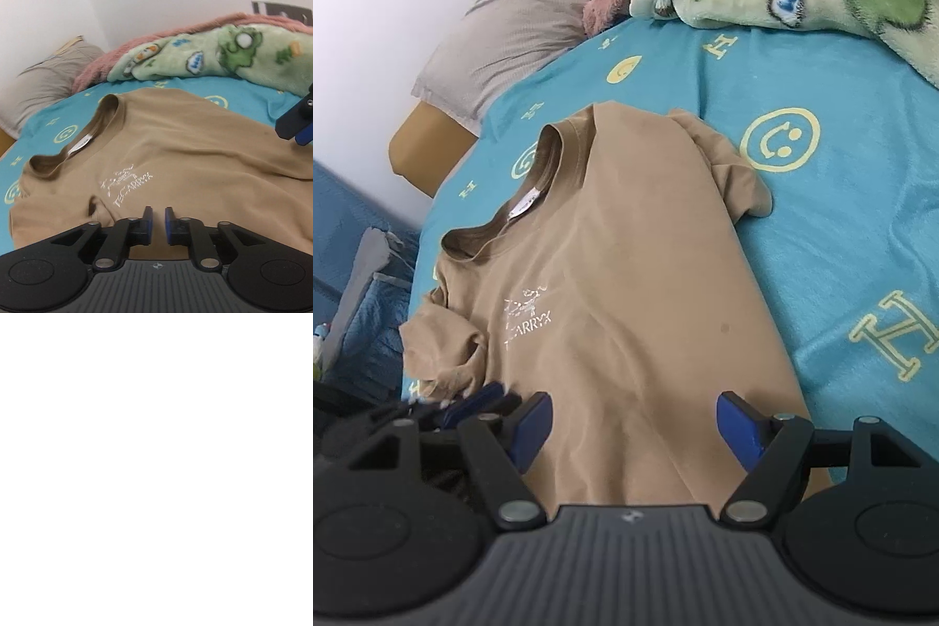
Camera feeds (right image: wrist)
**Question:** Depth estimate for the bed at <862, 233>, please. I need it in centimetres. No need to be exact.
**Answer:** Maybe 20 centimetres.

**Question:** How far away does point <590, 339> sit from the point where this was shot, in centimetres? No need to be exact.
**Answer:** Around 25 centimetres.

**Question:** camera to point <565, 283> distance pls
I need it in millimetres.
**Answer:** That's 299 millimetres.

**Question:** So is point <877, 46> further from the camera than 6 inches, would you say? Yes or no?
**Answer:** yes

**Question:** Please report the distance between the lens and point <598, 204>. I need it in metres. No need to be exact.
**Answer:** I'd say 0.31 metres.

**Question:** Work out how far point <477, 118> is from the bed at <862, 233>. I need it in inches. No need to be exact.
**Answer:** Looks like 33 inches.

